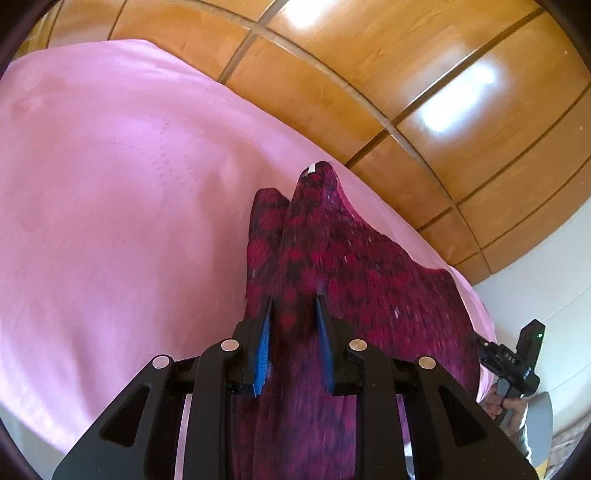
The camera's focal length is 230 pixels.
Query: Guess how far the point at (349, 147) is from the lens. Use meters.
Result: 0.542 meters.
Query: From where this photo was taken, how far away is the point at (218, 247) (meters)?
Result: 0.177 meters.
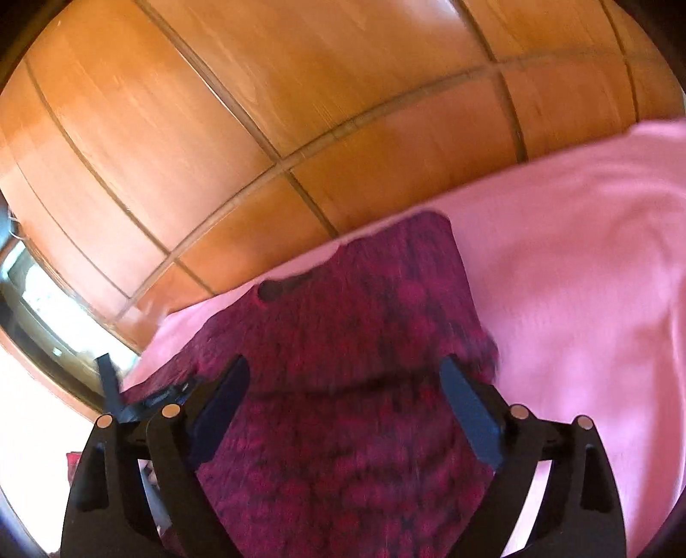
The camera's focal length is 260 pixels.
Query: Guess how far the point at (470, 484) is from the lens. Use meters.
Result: 0.105 meters.
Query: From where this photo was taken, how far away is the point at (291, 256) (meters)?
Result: 0.550 meters.
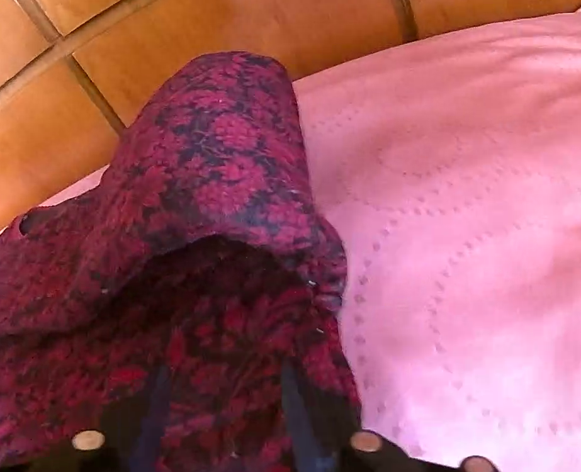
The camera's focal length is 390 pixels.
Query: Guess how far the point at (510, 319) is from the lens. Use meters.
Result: 0.138 meters.
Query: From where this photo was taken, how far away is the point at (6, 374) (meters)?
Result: 0.202 meters.
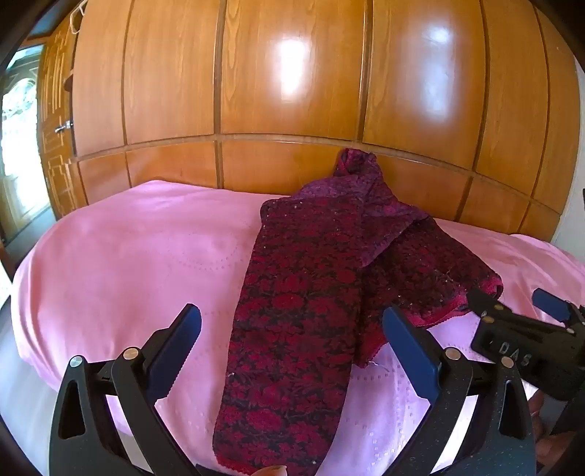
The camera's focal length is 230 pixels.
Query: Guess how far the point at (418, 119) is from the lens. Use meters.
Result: 0.467 meters.
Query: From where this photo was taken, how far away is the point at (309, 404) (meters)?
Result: 0.151 meters.
